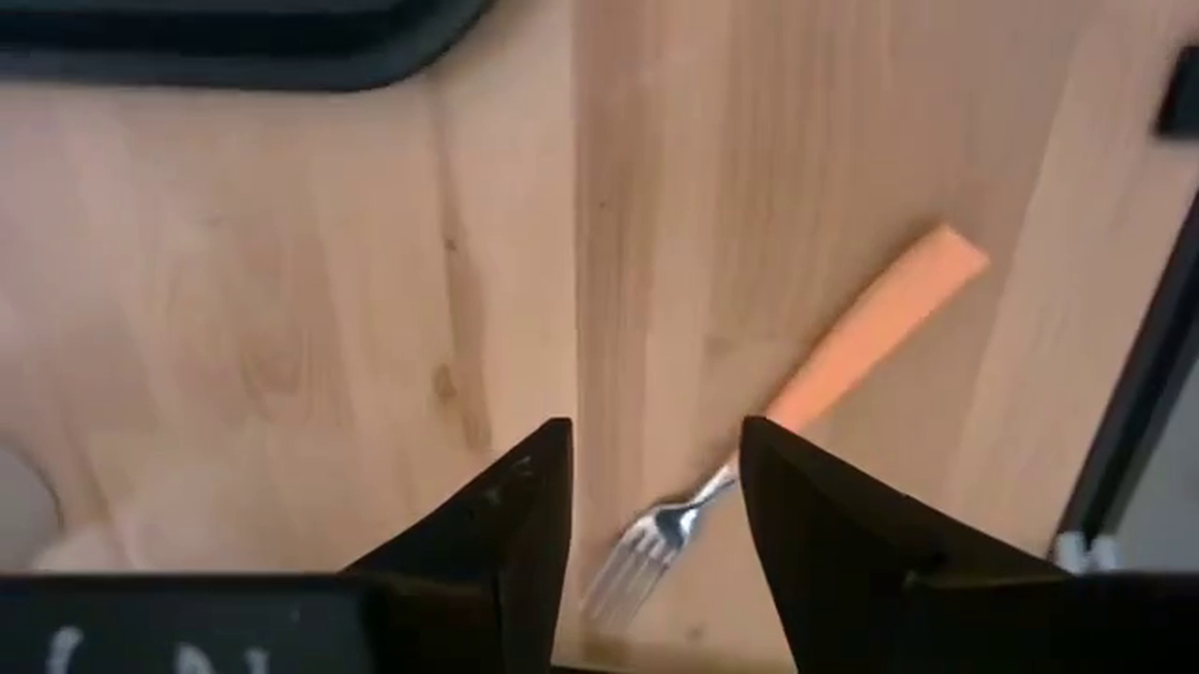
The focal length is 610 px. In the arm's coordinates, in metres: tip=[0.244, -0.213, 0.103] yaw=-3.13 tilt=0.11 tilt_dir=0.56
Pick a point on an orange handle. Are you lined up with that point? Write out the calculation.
Orange handle: pixel (943, 261)
Going straight down, the gripper lands at: (665, 269)
Gap right in the picture ~ 0.092 m
Gap up in the picture ~ 0.007 m
Picture right, in the arm's axes = (cos(yaw), sin(yaw)) = (cos(-3.13), sin(-3.13)) = (-1.000, -0.012)
Picture up, in the arm's axes = (-sin(yaw), cos(yaw)) = (0.012, -1.000)
Move = gap right * picture right + gap up * picture up = 0.092 * (-1.000, -0.012) + 0.007 * (0.012, -1.000) = (-0.092, -0.008) m
New position = tip + move = (0.244, -0.213) + (-0.092, -0.008) = (0.152, -0.221) m
Distance to move = sqrt((-0.092)**2 + (-0.008)**2) = 0.092 m
Lined up (within 0.02 m)? 0.092 >= 0.02, so no
